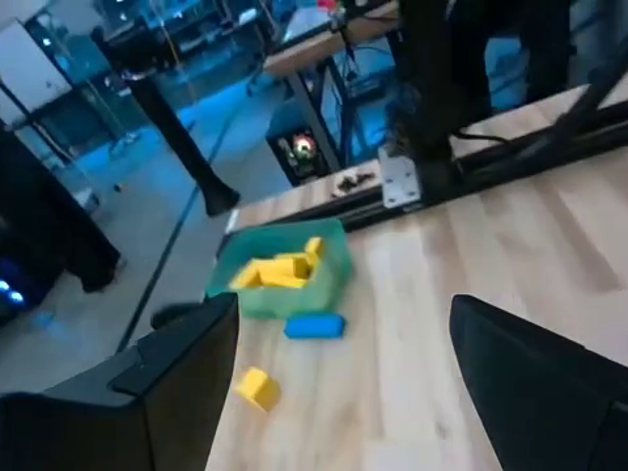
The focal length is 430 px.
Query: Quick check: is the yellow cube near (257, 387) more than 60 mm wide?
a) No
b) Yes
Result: a
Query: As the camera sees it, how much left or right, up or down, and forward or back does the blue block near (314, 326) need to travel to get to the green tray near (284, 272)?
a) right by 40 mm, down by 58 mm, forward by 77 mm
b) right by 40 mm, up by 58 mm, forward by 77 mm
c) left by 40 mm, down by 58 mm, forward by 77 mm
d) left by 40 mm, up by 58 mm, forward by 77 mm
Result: d
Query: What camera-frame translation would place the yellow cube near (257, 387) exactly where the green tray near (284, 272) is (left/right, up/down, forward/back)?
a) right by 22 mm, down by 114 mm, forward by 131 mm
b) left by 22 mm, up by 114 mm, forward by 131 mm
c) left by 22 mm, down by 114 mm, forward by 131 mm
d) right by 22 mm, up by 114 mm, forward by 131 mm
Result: d
